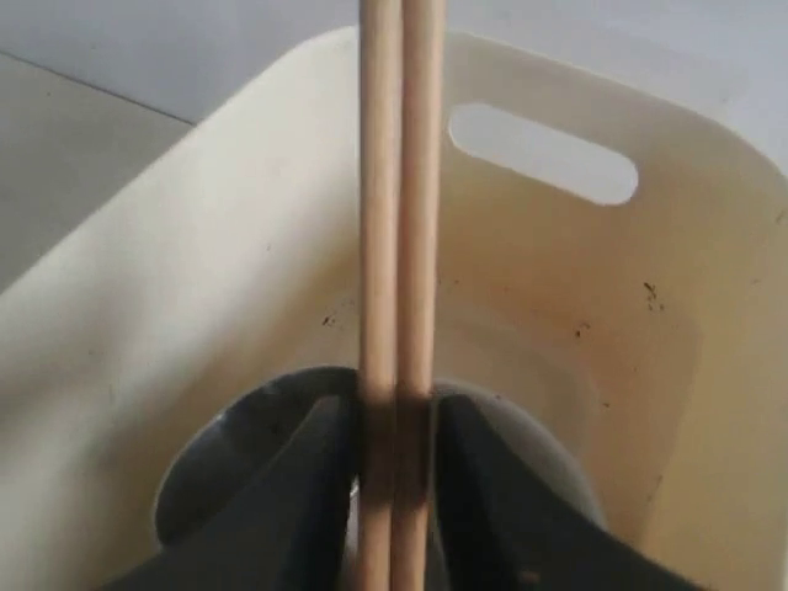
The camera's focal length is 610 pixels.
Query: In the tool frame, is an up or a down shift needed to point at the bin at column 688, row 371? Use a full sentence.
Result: To aim directly at the bin at column 688, row 371, the end effector must shift, in its own frame, down.
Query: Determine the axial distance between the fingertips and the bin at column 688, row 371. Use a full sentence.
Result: For the fingertips to be even with the bin at column 688, row 371, the arm must advance 8.6 cm.
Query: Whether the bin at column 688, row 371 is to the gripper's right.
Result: Yes.
